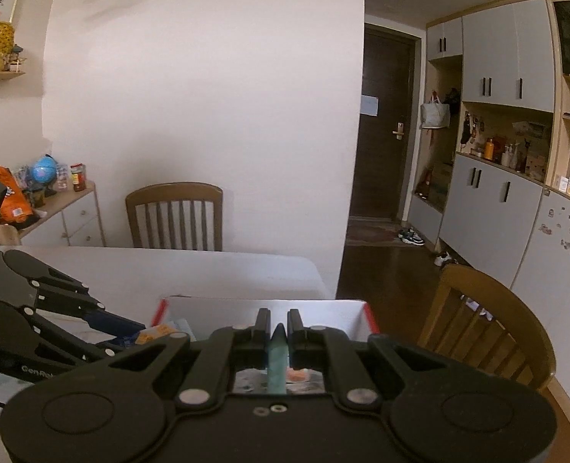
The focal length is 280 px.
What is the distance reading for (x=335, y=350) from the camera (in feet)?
0.261

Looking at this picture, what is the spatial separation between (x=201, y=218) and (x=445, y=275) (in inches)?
41.38

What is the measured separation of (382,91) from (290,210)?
6.828 feet

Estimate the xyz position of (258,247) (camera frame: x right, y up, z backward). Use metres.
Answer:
(-0.131, -0.077, -1.410)

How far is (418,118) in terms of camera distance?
255.2 centimetres

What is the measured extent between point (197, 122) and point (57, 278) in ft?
3.686

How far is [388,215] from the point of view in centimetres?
312.6

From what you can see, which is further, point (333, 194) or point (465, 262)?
point (465, 262)

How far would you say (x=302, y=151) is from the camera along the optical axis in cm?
124.2

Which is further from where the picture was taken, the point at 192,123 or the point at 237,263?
the point at 192,123

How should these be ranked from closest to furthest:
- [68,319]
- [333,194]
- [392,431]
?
[392,431], [68,319], [333,194]

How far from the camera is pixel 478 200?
5.909 feet

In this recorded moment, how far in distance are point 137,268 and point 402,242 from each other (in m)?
2.539

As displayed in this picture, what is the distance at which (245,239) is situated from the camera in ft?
4.545

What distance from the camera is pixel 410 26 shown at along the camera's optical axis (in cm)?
216.4

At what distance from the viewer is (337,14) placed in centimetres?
98.5

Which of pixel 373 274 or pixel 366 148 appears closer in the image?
pixel 373 274

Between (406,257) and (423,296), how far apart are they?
0.607 metres

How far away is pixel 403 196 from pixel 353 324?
113.49 inches

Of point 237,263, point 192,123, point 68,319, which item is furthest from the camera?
point 192,123

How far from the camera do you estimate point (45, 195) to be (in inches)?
40.16

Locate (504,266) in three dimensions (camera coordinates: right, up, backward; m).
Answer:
(1.486, -0.209, -1.496)

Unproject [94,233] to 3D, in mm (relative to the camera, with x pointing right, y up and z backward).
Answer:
(-965, 2, -1210)
